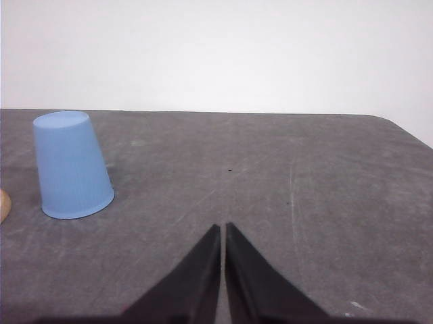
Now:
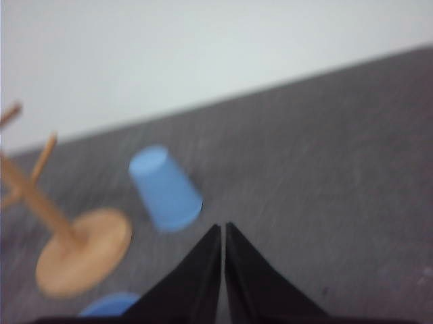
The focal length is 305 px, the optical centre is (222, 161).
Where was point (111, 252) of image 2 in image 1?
out of view
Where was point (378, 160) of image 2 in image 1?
[316, 192]
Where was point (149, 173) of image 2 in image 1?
[55, 131]
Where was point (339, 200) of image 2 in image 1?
[271, 221]
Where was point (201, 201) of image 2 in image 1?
[113, 194]
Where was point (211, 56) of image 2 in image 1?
[170, 64]
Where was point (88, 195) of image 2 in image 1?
out of view
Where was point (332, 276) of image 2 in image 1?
hidden
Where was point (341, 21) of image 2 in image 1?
[300, 70]
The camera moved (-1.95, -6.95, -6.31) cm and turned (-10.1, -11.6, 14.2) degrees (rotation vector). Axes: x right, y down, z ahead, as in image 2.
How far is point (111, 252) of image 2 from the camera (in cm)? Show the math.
In image 1: out of view, so can't triangulate
Estimated depth ~ 44.3 cm
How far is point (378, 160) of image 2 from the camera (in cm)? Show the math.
In image 1: (316, 192)
Lens distortion: small
With the camera's turn undone = (316, 192) rotated by (10.1, 11.6, -14.2) degrees = (388, 104)
Parallax in y = 104 - 160 = -56 px
Pixels from centre = 104 - 161 = -57 px
Depth = (focal length * move down - pixels from centre * move ahead) / parallax = (305 * (-6.95) - (-57) * (-6.31)) / (-56) = (-2119.75 - 359.67) / (-56) = -2479.42 / (-56) = 44.3 cm
